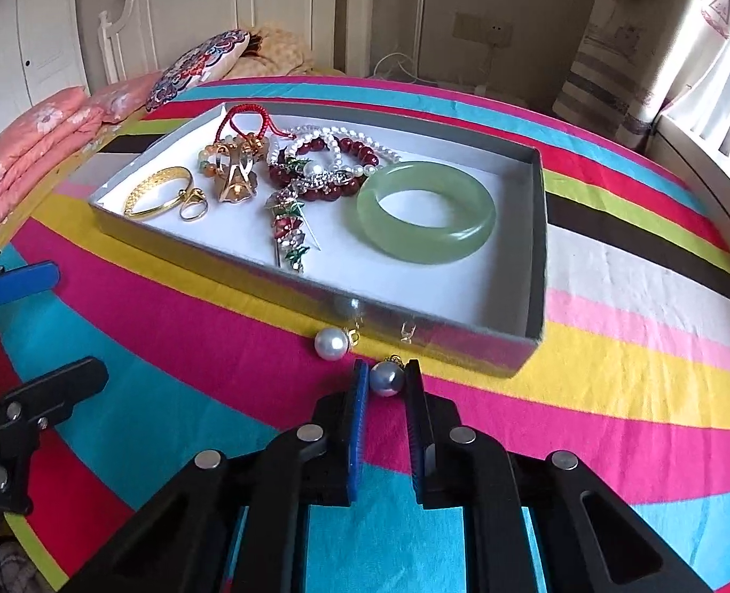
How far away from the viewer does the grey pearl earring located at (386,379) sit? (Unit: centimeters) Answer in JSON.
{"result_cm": 12.2}
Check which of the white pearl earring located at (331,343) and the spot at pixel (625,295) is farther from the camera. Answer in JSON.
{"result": "spot at pixel (625,295)"}
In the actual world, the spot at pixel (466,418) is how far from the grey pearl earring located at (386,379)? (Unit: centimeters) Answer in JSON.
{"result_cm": 3.7}
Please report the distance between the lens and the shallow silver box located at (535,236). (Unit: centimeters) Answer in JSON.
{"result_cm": 15.5}
